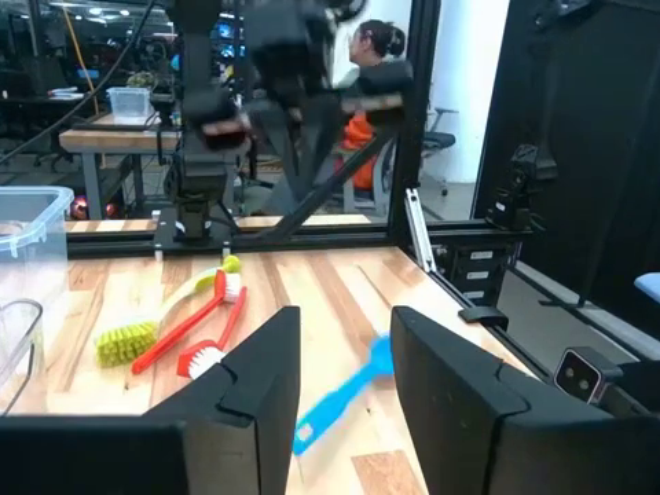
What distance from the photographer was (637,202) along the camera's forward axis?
2086mm

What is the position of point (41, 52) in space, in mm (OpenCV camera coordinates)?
(-2286, -1544, 3406)

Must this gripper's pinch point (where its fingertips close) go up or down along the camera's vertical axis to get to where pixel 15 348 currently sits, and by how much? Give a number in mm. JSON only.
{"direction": "down", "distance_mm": 51}

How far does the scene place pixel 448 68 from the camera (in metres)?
3.722

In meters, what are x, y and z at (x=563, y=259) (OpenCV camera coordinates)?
(1.263, 0.064, 2.475)

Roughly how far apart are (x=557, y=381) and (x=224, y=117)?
40.7cm

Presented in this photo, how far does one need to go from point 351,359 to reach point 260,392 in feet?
1.438

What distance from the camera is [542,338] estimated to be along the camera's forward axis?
2.060m

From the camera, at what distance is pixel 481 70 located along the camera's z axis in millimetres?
3423

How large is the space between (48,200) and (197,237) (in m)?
0.251

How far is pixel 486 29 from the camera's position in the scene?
3.345 meters

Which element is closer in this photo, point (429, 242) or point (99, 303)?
point (99, 303)

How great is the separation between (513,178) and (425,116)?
22.9cm

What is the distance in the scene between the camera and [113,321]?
1.720 ft

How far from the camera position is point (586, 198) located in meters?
2.313

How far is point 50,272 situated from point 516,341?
0.541 meters

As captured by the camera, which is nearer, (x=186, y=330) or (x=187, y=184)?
(x=186, y=330)

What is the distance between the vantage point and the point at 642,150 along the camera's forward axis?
6.698 feet

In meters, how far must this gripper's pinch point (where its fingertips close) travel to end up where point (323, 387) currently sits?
0.355

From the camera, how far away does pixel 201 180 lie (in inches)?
26.68

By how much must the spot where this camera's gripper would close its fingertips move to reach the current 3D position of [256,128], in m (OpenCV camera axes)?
(-0.064, -0.115, 0.246)

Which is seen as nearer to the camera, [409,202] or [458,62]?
[409,202]

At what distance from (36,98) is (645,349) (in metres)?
4.312

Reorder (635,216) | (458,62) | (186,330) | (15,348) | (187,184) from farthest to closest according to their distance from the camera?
(458,62) → (635,216) → (187,184) → (186,330) → (15,348)

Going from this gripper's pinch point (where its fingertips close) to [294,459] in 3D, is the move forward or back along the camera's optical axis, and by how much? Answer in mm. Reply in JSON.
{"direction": "forward", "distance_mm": 248}

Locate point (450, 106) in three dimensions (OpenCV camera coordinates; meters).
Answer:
(0.991, -1.168, 3.749)

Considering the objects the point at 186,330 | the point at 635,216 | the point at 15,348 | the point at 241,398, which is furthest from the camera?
the point at 635,216
